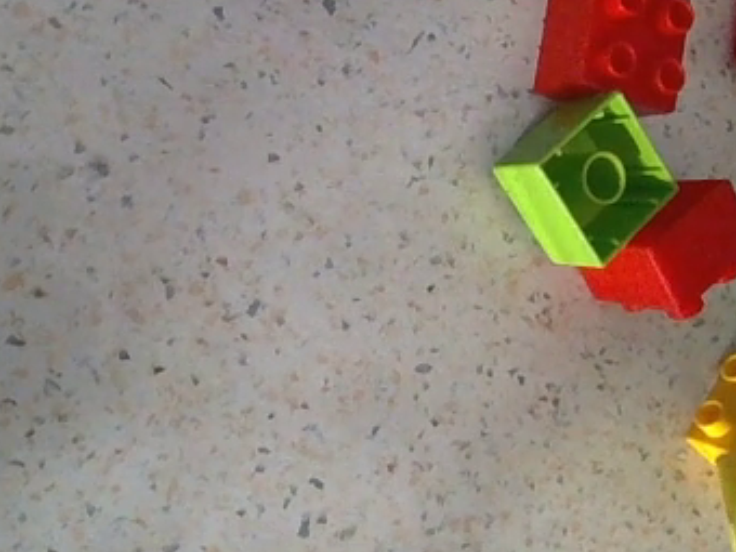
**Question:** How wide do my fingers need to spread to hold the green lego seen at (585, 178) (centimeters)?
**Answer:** My estimate is 3.6cm.

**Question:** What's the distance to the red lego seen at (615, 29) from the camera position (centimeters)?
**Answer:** Maybe 21.0cm.

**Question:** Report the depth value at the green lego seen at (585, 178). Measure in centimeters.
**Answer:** Depth: 20.4cm.

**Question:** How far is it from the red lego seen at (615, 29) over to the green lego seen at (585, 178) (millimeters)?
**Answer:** Estimated: 39mm.

